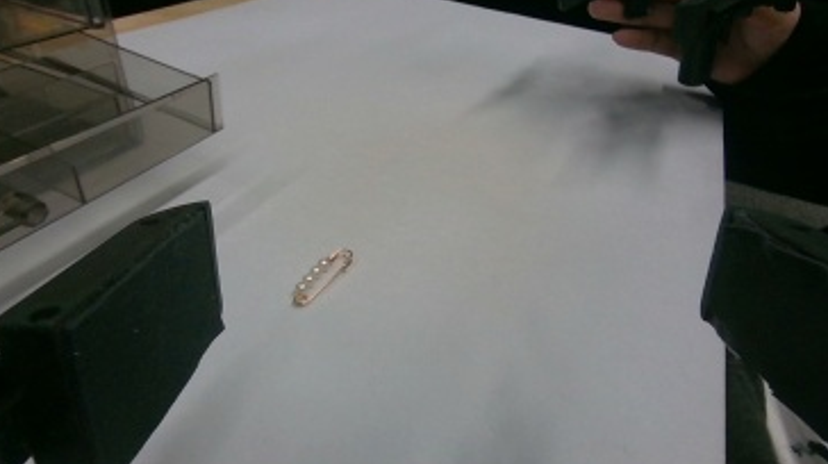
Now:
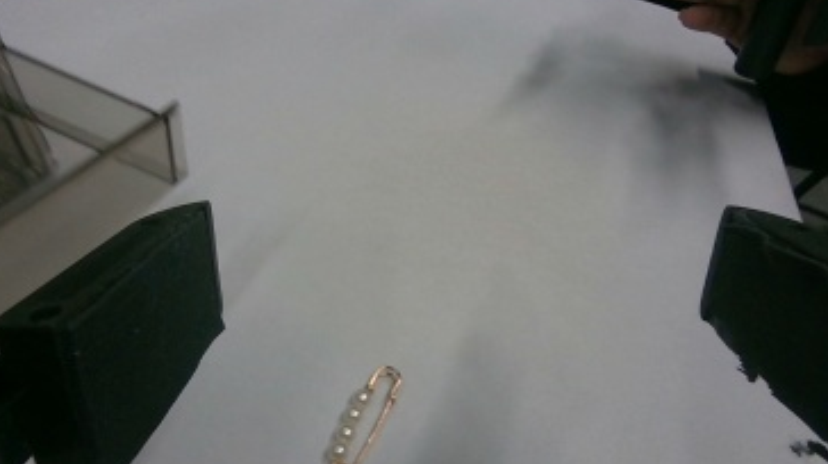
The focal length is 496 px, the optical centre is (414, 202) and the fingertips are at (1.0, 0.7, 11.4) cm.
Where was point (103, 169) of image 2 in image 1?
[155, 118]
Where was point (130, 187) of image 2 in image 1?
[179, 132]
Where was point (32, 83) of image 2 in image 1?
[130, 67]
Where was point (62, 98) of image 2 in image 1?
[144, 75]
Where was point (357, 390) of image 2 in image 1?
[321, 259]
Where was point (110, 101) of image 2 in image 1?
[173, 73]
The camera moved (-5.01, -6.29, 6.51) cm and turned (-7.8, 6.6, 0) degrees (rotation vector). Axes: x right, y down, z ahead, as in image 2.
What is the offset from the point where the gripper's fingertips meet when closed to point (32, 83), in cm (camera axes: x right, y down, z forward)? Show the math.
In image 1: (130, 67)
Lens distortion: small
Corrected for the turn = (130, 67) rotated by (7.8, -6.6, 0) degrees = (31, -23)
Disparity in y = -23 - 83 = -106 px
Pixels from centre = -23 - 202 = -225 px
Depth = (focal length * move down - pixels from centre * move ahead) / disparity = (496 * (-6.29) - (-225) * 6.51) / (-106) = (-3119.84 - (-1464.75)) / (-106) = -1655.09 / (-106) = 15.6 cm
Right of the camera = (x - centre x) * depth / focal length = (32 - 414) * 15.6 / 496 = -12.0 cm
Down from the camera = (y - centre y) * depth / focal length = (83 - 202) * 15.6 / 496 = -3.7 cm
Offset = (right, down, depth) - fingertips = (-12.0, -3.7, 15.6) - (1.0, 0.7, 11.4) = (-13.0, -4.4, 4.2) cm
If I closed now, would that point be between the fingertips? no
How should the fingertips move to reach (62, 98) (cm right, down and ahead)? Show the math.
In image 1: (144, 75)
Lens distortion: small
Corrected for the turn = (144, 75) rotated by (7.8, -6.6, 0) degrees = (49, -13)
Disparity in y = -13 - 98 = -111 px
Pixels from centre = -13 - 202 = -215 px
Depth = (focal length * move down - pixels from centre * move ahead) / disparity = (496 * (-6.29) - (-215) * 6.51) / (-111) = (-3119.84 - (-1399.65)) / (-111) = -1720.19 / (-111) = 15.5 cm
Right of the camera = (x - centre x) * depth / focal length = (62 - 414) * 15.5 / 496 = -11.0 cm
Down from the camera = (y - centre y) * depth / focal length = (98 - 202) * 15.5 / 496 = -3.2 cm
Offset = (right, down, depth) - fingertips = (-11.0, -3.2, 15.5) - (1.0, 0.7, 11.4) = (-12.0, -3.9, 4.1) cm
If I closed now, would that point be between the fingertips? no
